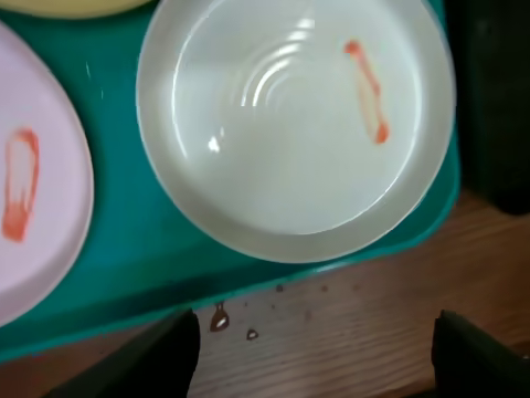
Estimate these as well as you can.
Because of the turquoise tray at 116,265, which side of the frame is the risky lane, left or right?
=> left
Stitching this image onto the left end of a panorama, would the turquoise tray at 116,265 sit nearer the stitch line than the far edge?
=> no
